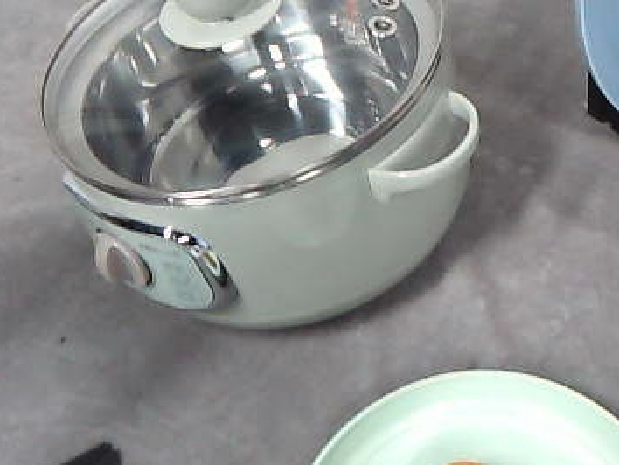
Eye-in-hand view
Q: Please tell me whether pixel <56, 360> or pixel <574, 430> is farther from the camera. Tell me briefly.
A: Of pixel <56, 360> and pixel <574, 430>, the one farther from the camera is pixel <56, 360>.
Q: Give me the range from the camera to pixel <593, 37>. Tell me briefly.
A: The distance between the lens and pixel <593, 37> is 18.6 in.
Q: Pixel <326, 315> — depth? Tell me briefly.
A: The estimated depth of pixel <326, 315> from the camera is 18.8 in.
Q: Compute the depth of pixel <523, 303> in camera coordinates. Tell me briefly.
A: The distance between the lens and pixel <523, 303> is 18.9 in.
Q: What's the straight distance from pixel <478, 416> over to pixel <32, 413>? Tell me briefly.
A: Measured in 3D, the distance from pixel <478, 416> to pixel <32, 413> is 11.1 in.
Q: how much farther is pixel <32, 413> compared to pixel <478, 416>
Tell me briefly.
A: Pixel <32, 413> is more remote from the camera than pixel <478, 416> by 3.7 in.
